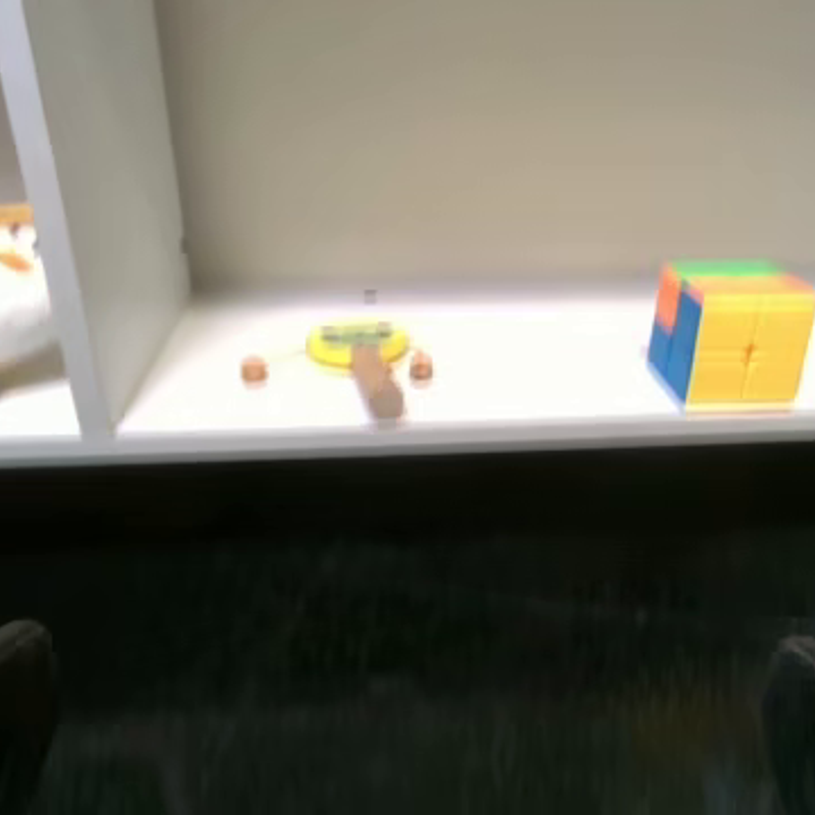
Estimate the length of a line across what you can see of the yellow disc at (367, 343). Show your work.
True span ~ 4.8 cm
Opposite edges: (308, 348), (408, 341)
Span in the image = sqrt((408 - 308)**2 + (348 - 341)**2) = 100 px
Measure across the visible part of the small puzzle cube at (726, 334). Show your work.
True span ~ 6.3 cm
Opposite edges: (656, 322), (805, 348)
Span in the image = sqrt((805 - 656)**2 + (348 - 322)**2) = 151 px
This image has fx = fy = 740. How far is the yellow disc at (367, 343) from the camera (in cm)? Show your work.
Distance from the camera = focal length * true span / span in the image = 740 * 4.8 / 100 = 35.5 cm
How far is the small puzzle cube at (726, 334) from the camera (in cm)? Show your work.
Distance from the camera = focal length * true span / span in the image = 740 * 6.3 / 151 = 30.9 cm
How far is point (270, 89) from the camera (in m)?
0.41
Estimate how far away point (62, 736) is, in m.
0.29
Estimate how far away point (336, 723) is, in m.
0.29
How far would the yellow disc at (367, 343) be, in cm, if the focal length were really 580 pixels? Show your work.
Distance from the camera = focal length * true span / span in the image = 580 * 4.8 / 100 = 27.8 cm
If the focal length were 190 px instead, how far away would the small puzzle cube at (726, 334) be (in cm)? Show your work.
Distance from the camera = focal length * true span / span in the image = 190 * 6.3 / 151 = 7.9 cm
